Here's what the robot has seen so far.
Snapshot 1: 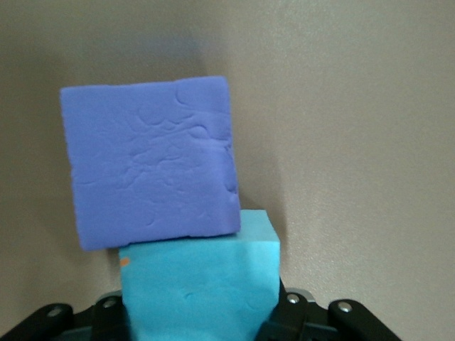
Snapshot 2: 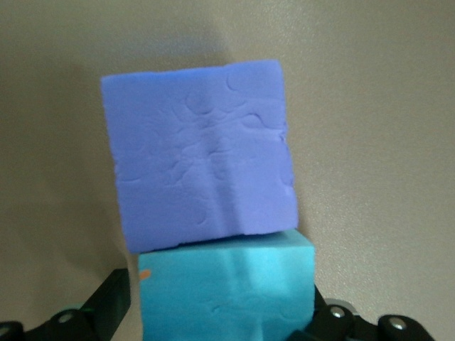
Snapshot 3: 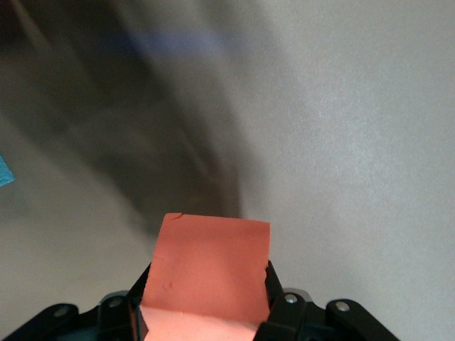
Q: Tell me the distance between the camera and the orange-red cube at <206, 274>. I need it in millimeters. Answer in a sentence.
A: It's about 125 mm away.
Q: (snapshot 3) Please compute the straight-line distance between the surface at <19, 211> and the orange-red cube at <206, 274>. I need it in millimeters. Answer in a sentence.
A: They're about 180 mm apart.
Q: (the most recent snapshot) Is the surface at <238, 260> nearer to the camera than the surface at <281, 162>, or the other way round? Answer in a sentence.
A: The surface at <238, 260> is closer.
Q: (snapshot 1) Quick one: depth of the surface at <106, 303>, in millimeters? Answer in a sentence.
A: It's 110 mm away.
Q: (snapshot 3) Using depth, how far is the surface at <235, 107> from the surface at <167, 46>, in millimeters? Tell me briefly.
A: roughly 54 mm
